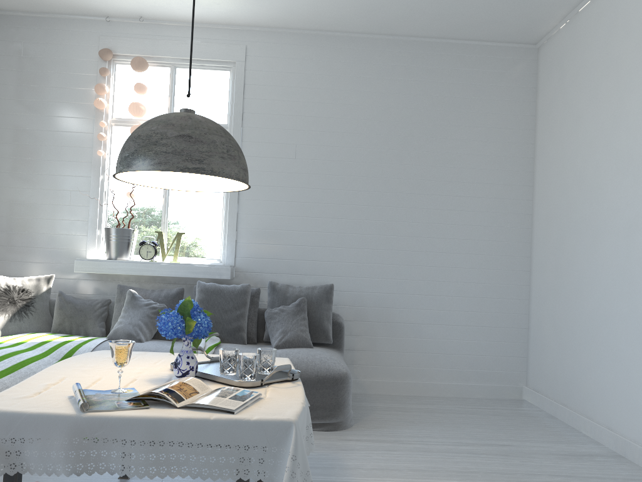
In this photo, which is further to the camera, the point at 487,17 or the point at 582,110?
the point at 487,17

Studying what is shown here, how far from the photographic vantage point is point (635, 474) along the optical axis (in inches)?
141

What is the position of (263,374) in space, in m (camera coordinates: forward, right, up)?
(2.62, -0.27, -0.58)

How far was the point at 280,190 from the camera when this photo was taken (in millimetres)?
5685

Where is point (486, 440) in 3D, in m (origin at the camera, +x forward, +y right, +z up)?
(4.18, 1.24, -1.43)

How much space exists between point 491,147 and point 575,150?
1.00 m

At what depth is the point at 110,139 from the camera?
5.68 meters

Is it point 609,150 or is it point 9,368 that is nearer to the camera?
point 9,368

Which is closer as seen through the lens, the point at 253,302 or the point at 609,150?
the point at 609,150

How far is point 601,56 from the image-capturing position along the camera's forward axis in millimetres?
4566

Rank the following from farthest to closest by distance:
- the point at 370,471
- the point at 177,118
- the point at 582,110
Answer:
1. the point at 582,110
2. the point at 370,471
3. the point at 177,118

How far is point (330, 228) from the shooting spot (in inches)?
224

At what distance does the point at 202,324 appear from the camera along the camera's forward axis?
2.43 metres

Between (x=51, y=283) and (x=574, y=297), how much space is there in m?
4.74

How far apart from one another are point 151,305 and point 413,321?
8.47 feet

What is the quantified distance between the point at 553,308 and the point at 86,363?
415 cm

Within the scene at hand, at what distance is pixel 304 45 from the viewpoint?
5743 mm

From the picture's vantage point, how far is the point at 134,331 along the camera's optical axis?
4.71m

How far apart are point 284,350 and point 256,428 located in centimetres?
280

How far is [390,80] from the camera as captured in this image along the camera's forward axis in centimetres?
577

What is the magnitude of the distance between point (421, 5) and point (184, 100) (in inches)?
99.1

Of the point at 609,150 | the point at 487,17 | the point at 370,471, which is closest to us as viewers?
the point at 370,471

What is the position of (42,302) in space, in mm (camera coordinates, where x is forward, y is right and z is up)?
(5111, -2556, -475)
